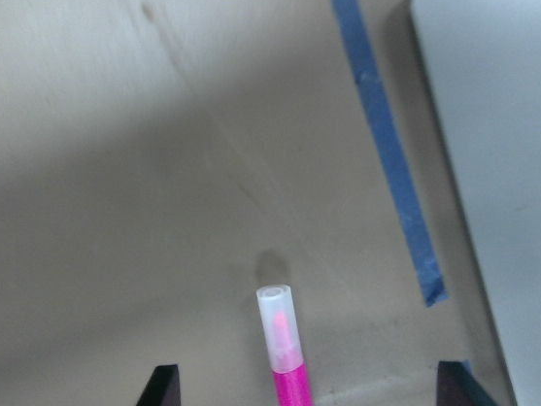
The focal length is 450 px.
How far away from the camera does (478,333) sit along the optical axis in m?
0.202

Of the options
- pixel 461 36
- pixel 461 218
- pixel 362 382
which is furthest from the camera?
pixel 362 382

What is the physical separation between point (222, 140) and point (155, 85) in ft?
0.116

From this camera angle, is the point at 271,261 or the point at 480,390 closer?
the point at 480,390

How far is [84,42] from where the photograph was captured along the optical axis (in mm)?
187

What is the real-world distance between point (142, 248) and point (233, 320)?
0.175ft

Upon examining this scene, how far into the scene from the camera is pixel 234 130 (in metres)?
0.190

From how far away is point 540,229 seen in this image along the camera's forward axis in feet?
0.596

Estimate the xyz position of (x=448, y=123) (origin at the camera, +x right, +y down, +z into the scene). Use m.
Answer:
(0.069, -0.031, 0.175)

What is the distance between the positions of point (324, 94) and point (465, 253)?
91 mm

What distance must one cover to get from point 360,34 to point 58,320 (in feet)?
0.614

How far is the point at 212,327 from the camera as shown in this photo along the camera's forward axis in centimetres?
21.0

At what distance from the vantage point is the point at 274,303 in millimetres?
197

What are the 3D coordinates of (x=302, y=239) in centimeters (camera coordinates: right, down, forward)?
(1.4, 1.6, 19.8)

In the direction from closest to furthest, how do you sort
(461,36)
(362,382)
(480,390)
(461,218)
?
1. (480,390)
2. (461,36)
3. (461,218)
4. (362,382)

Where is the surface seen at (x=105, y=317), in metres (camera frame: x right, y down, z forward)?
(-0.078, 0.054, 0.213)

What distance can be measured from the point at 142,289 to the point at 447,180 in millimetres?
144

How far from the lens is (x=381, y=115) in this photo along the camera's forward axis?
18.5cm

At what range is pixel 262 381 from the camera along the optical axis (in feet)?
0.704

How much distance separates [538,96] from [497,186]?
0.119ft

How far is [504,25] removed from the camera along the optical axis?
0.546 feet

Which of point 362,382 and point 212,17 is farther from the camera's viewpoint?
point 362,382
